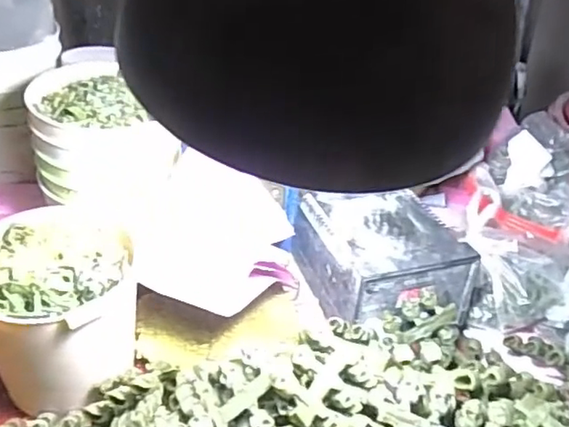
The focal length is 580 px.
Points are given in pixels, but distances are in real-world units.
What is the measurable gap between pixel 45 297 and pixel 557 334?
16.71 inches

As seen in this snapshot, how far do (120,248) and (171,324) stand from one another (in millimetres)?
85

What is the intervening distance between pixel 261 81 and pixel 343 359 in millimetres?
222

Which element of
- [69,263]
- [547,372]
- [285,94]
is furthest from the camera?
[547,372]

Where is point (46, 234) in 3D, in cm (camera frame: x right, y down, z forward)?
(-16.9, 1.5, 41.3)

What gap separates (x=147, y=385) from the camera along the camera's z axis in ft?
1.20

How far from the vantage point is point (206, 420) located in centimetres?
34.9

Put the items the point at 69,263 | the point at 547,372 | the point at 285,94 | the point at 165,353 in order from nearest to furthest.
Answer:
1. the point at 285,94
2. the point at 69,263
3. the point at 165,353
4. the point at 547,372

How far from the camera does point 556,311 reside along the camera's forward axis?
0.51 meters

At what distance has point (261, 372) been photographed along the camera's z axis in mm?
360

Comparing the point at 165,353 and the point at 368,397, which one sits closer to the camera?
the point at 368,397

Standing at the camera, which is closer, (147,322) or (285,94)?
(285,94)

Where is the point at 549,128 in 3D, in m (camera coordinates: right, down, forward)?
(0.285, -0.091, 0.631)

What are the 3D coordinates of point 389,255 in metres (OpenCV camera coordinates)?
(0.087, 0.035, 0.485)

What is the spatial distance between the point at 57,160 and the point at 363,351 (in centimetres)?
25.8

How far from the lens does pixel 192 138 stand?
195 millimetres

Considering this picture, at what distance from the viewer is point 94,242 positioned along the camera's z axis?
0.42m

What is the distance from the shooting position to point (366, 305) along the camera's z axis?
0.48m

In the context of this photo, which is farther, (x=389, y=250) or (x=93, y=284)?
(x=389, y=250)

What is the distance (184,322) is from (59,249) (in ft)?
0.41

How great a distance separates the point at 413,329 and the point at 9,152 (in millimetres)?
401

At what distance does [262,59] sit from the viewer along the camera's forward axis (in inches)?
7.82

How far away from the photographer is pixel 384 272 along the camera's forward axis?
1.517ft
